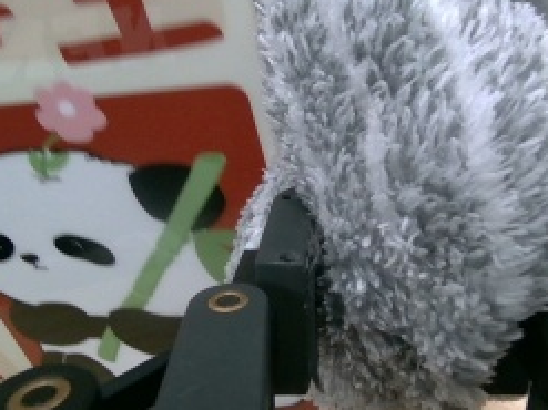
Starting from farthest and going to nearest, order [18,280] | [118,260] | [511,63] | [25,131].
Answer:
[18,280], [118,260], [25,131], [511,63]

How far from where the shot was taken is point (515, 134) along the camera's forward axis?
0.063 meters

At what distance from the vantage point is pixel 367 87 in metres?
0.071

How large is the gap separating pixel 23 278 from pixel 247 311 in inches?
6.55

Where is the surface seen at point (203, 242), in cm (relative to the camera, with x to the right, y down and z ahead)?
(-2.4, 1.3, 17.2)

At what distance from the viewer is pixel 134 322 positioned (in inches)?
8.21

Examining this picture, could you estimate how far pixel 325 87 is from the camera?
75mm

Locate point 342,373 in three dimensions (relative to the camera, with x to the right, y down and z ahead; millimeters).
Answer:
(12, 30, 86)

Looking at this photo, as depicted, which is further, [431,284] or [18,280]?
[18,280]

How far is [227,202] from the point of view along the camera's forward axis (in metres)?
0.159

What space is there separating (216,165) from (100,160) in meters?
0.038

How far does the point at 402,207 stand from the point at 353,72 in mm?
22

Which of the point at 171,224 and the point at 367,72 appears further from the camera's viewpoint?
the point at 171,224

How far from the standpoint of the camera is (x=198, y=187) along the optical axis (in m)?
0.158

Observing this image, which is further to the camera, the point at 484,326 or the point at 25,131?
the point at 25,131

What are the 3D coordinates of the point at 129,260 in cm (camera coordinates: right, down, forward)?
(-5.2, 2.0, 18.5)

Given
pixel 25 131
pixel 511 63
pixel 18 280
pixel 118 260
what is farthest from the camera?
pixel 18 280

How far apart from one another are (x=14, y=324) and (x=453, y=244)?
21.6cm

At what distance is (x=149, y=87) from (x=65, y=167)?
46mm

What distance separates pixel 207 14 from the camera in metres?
0.124

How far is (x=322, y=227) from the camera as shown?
0.082m

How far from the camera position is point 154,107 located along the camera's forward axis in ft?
0.472
